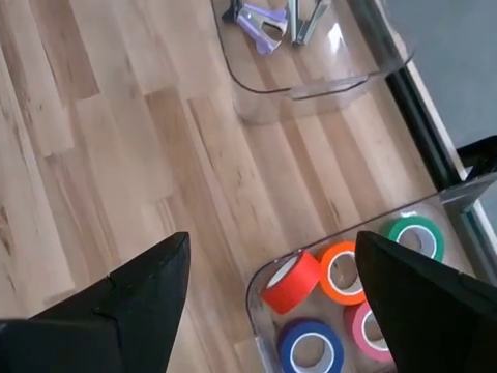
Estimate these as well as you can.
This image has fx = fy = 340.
<question>Is the orange tape roll at pixel (292, 284) narrow enough to be grasped by fingers that can open only to 0.015m? Write 1 for yes and 0 for no.</question>
<answer>0</answer>
<question>which way does the orange tape roll at pixel (292, 284) need to move to get to the green roll at pixel (418, 224)? left or right?</question>
<answer>Right.</answer>
<question>Moving the green roll at pixel (418, 224) toward the orange tape roll at pixel (292, 284): up or down, as seen in the picture?</question>
<answer>Down.</answer>
